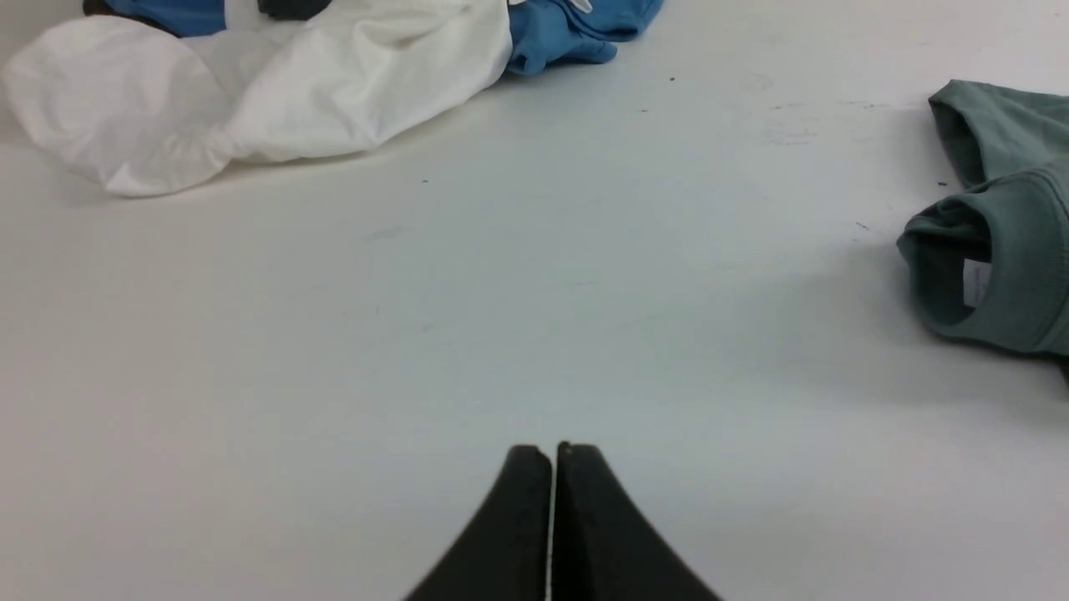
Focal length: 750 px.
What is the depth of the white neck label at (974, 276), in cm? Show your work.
Actual size ≈ 1.7 cm
Edges: (969, 306), (978, 261)
Apparent size = √((978 − 969)² + (306 − 261)²) = 46 px
Distance from the camera = focal length × actual size ÷ apparent size = 750 × 1.7 ÷ 46 = 27.7 cm
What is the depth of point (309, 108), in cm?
38.5
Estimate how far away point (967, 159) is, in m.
0.39
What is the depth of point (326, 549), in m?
0.24
